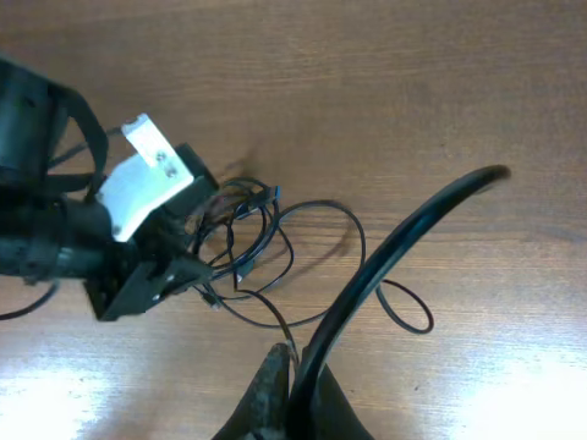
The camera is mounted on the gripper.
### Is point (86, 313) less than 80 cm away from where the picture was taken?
Yes

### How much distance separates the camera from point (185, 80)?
46.5 cm from the camera.

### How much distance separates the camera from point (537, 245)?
Maybe 39.5 cm.

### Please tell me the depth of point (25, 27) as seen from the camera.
Looks like 50.4 cm.

